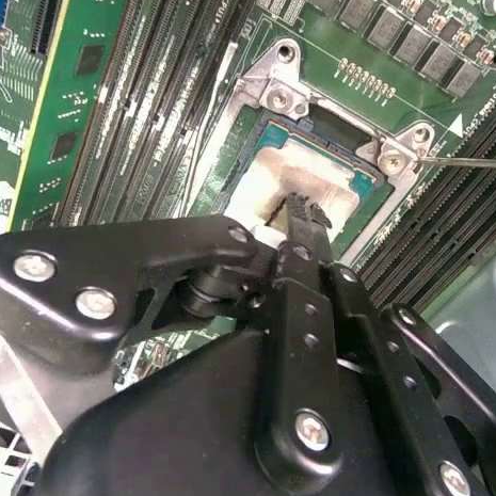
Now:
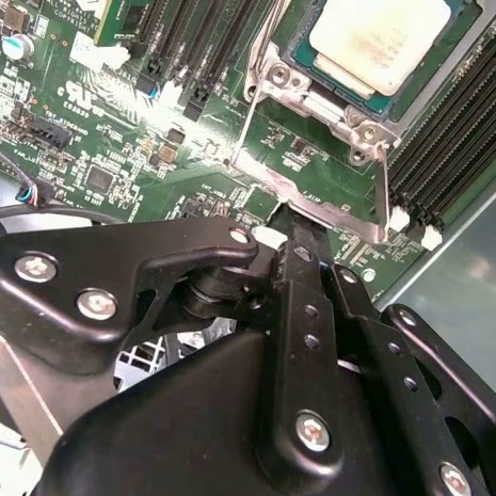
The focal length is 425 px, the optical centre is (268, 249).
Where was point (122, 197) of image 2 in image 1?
hidden
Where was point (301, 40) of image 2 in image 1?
hidden
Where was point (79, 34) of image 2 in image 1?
[3, 215]
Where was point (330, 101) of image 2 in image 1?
hidden
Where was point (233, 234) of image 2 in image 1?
on the gripper
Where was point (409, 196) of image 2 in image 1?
hidden
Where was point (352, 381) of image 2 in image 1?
on the gripper
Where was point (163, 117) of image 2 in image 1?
hidden
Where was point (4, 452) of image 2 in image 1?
out of view
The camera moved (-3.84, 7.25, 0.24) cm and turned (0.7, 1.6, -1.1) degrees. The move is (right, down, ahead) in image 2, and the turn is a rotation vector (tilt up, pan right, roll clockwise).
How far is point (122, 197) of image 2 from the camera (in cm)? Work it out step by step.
Match in image 1: hidden, so can't triangulate
Depth by eye ≈ 20.9 cm
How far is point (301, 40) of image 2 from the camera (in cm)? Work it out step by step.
Match in image 1: hidden, so can't triangulate
Depth by eye ≈ 16.5 cm
